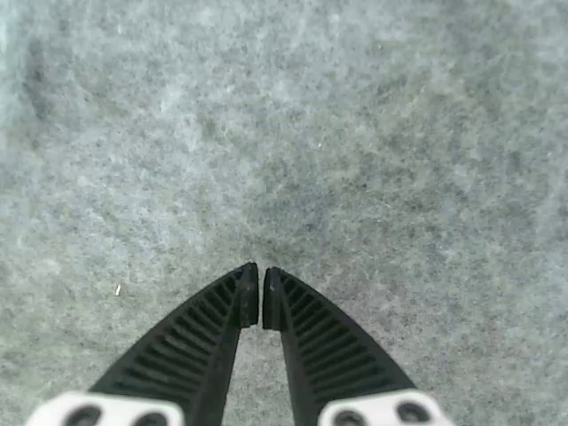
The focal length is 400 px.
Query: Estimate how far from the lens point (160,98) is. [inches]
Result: 4.7 in or so.
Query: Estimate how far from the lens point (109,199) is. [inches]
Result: 5.0 in or so.
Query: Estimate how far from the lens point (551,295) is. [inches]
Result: 5.3 in or so.
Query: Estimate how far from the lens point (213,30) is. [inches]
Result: 4.5 in or so.
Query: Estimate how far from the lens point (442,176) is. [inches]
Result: 4.9 in or so.
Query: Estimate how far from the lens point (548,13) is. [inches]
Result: 4.5 in or so.
